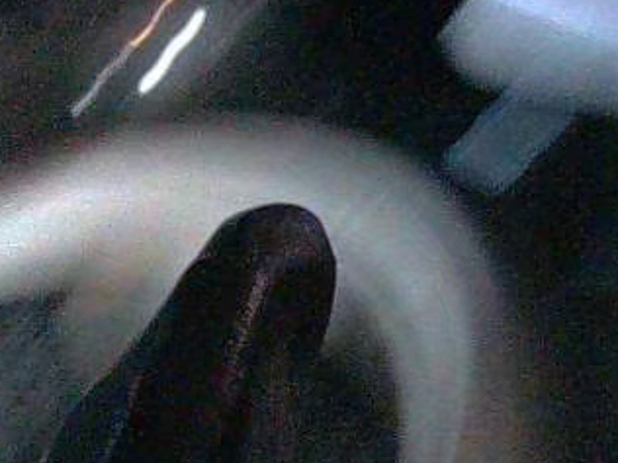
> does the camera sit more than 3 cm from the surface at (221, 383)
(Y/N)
Y
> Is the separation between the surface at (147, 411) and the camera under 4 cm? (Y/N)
N
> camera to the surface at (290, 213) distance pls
9.7 cm
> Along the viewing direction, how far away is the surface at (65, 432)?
7.0 cm
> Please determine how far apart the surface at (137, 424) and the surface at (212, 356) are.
0.8 cm
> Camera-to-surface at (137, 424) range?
6.7 cm
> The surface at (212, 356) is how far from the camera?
7.1 cm
